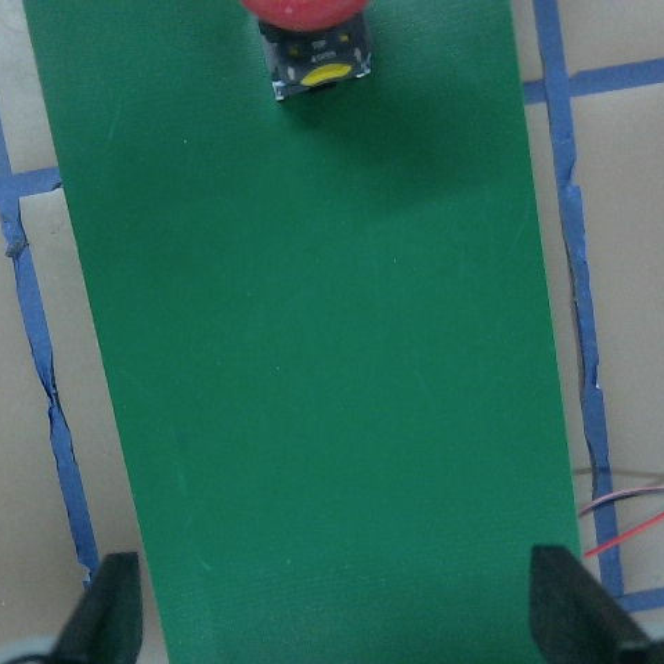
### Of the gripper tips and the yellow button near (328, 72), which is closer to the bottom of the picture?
the gripper tips

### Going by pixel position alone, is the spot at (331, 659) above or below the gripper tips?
below

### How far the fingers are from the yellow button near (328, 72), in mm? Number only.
136

